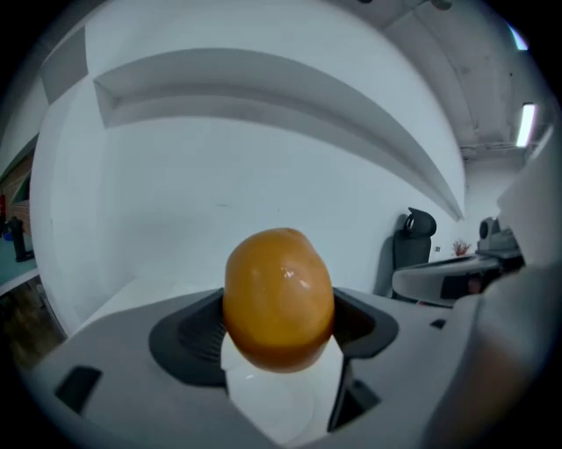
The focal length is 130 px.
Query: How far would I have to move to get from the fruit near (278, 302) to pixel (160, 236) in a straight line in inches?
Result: 18.8 inches
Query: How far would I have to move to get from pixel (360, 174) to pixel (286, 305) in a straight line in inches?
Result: 24.6 inches
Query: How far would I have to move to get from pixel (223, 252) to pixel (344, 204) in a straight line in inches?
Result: 18.9 inches
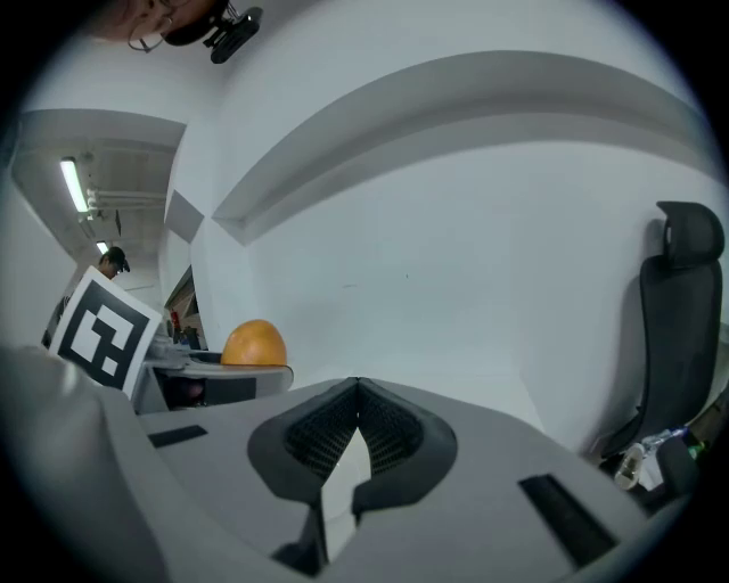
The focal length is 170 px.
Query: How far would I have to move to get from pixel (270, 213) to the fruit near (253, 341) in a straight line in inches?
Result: 26.2 inches
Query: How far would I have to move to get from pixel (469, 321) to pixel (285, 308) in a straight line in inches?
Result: 24.9 inches
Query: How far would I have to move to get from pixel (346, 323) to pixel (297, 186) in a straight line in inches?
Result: 20.1 inches
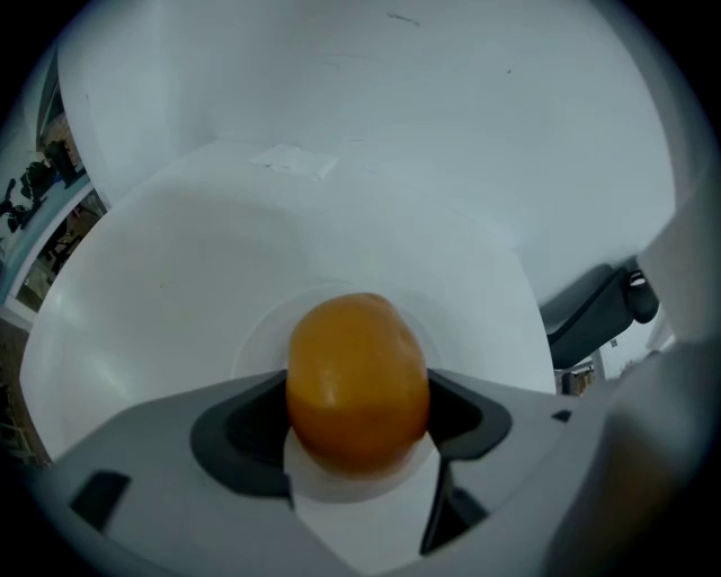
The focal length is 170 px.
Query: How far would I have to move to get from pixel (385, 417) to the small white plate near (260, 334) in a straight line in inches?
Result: 4.5 inches
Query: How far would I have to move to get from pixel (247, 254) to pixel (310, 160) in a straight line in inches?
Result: 9.1 inches
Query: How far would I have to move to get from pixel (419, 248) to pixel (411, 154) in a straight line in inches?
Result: 7.2 inches
